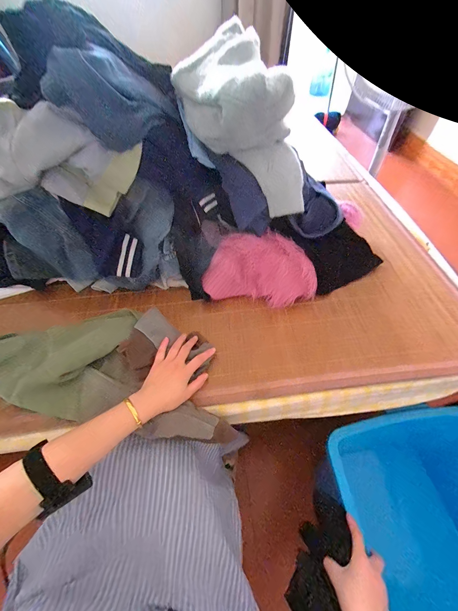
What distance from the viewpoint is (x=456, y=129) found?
1592mm

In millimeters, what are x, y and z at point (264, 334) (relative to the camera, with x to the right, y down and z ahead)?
(81, 66, 554)

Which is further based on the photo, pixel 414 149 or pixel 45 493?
pixel 414 149

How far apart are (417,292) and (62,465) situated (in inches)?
29.74

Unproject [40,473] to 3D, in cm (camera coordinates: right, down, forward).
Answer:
(-24.7, 22.1, 32.2)

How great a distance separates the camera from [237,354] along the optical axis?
0.524 metres

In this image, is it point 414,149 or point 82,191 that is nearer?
point 82,191

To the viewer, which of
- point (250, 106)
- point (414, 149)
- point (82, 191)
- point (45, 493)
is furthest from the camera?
point (414, 149)

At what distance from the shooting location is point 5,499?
296 millimetres

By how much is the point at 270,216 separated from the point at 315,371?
0.356 m

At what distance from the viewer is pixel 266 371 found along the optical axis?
1.632 feet

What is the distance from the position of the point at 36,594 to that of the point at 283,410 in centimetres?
45.4

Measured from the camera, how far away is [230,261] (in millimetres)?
582

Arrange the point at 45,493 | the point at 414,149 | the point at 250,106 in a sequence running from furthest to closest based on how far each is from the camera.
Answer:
the point at 414,149 → the point at 250,106 → the point at 45,493

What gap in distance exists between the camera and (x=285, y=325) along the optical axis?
0.562 metres

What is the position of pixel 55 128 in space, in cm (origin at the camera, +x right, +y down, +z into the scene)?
(-34.8, -35.5, 49.2)

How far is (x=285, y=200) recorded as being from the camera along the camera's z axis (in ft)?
1.842

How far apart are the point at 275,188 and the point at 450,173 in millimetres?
1848

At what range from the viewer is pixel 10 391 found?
1.538 ft

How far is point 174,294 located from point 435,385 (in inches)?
23.66

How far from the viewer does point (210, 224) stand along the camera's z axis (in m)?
0.660

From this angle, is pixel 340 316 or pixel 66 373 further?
pixel 340 316

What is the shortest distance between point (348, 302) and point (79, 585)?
0.676 meters
